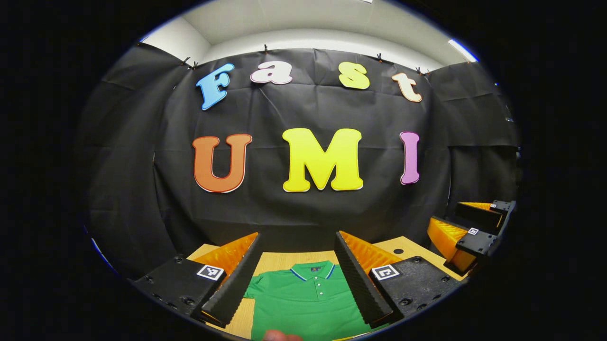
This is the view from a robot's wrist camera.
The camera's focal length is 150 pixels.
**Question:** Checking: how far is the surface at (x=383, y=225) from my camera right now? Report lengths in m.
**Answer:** 0.611m.

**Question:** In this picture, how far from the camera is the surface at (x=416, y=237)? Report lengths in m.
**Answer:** 0.612m.

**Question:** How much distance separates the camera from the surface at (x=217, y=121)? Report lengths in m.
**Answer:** 0.641m.

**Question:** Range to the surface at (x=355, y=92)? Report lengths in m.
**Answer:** 0.660m.

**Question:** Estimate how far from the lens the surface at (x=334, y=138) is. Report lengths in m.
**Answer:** 0.627m.

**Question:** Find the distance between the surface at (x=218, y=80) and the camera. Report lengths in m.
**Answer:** 0.646m.

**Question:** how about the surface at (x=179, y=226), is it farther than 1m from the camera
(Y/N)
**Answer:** N.

